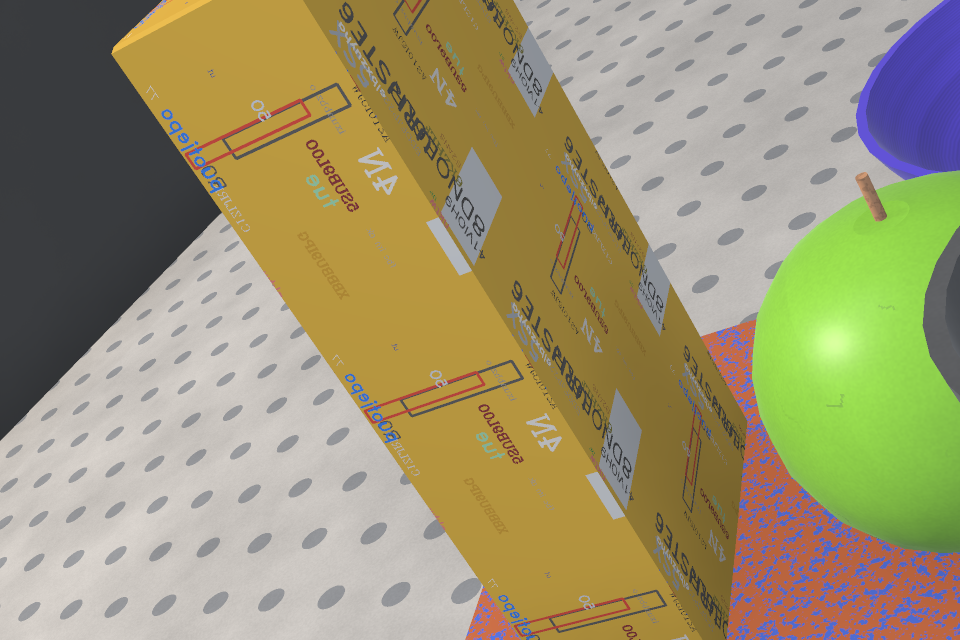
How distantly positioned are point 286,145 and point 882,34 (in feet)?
1.17

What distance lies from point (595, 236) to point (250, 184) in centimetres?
9.3

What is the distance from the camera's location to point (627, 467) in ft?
0.98

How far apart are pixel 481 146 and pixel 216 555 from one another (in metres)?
0.24

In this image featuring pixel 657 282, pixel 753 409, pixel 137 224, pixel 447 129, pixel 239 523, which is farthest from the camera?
pixel 137 224

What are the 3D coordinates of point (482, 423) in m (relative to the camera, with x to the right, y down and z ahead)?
(0.001, 0.021, 0.284)

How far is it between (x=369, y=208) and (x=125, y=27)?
1.908 ft

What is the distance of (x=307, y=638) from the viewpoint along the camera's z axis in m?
0.41

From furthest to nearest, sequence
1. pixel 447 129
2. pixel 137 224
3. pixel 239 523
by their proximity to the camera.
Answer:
pixel 137 224 → pixel 239 523 → pixel 447 129

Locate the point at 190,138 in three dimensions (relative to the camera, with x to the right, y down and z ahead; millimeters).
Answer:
(-53, -33, 262)

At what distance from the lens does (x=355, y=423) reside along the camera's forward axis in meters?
0.51

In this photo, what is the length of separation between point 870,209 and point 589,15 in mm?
511

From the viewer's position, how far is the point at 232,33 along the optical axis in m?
0.25

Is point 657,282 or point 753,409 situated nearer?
point 657,282

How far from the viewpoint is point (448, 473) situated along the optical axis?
294mm

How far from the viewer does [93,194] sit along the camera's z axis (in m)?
0.76

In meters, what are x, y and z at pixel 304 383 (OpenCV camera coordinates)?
(-0.069, 0.025, 0.562)

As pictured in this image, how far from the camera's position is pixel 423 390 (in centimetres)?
28.3

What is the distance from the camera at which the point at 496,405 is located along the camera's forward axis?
281 mm

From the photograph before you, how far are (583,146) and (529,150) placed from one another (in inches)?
1.33

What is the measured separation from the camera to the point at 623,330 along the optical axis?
0.32m

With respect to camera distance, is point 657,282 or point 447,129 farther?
point 657,282

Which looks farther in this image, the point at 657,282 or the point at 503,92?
the point at 657,282
